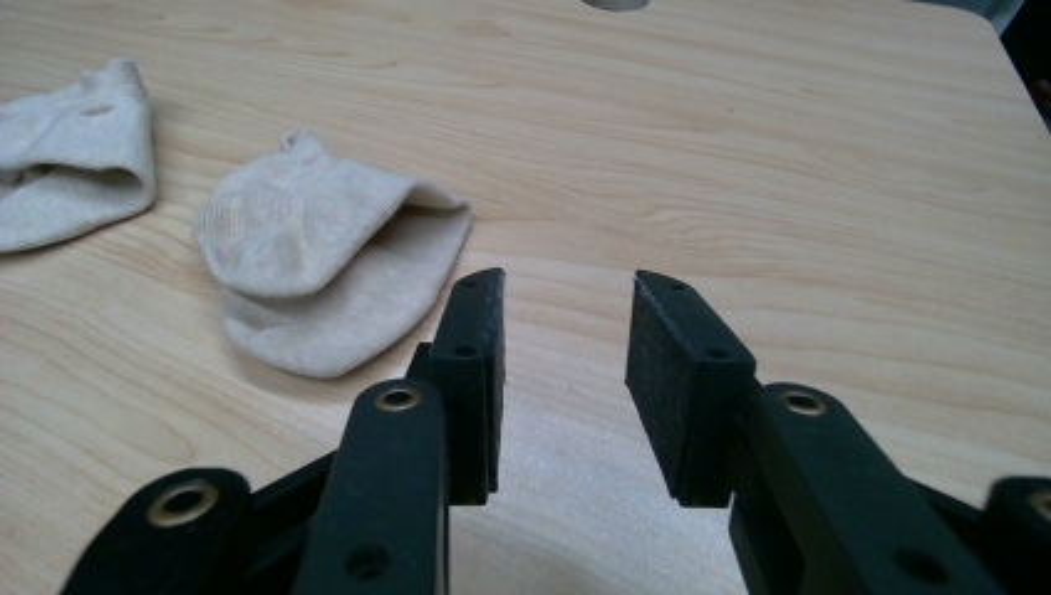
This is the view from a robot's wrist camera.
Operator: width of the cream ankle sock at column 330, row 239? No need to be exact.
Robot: 9 centimetres
